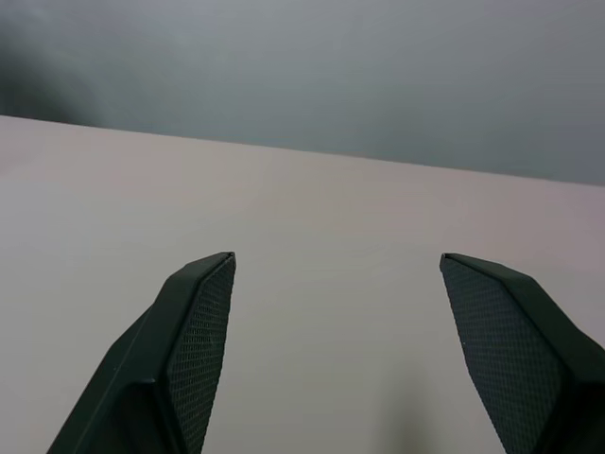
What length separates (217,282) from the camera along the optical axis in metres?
0.084

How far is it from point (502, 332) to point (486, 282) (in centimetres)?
1.1

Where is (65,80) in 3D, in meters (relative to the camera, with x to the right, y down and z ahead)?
(-0.562, -0.355, 0.896)

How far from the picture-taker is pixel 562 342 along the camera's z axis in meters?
0.061

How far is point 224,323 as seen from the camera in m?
0.092

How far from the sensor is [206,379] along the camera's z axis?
0.245ft

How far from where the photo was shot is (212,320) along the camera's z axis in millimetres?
80

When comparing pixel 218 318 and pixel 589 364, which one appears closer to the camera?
pixel 589 364

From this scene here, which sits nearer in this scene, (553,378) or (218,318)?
(553,378)

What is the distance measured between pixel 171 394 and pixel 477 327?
0.212 ft

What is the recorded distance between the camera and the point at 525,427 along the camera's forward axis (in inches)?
2.57

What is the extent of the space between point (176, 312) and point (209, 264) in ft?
0.068

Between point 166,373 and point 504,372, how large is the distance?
0.204 ft

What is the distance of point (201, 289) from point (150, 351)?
16 millimetres

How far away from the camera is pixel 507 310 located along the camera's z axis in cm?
7.1

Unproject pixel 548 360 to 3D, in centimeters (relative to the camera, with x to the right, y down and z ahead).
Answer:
(4.1, 2.2, 6.0)

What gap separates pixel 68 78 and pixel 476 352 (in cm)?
107.4

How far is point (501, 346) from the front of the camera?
73 mm

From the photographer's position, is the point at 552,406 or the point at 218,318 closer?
the point at 552,406

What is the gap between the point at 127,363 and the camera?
0.192 feet

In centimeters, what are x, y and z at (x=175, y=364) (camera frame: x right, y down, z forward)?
(-2.0, 2.2, 6.0)
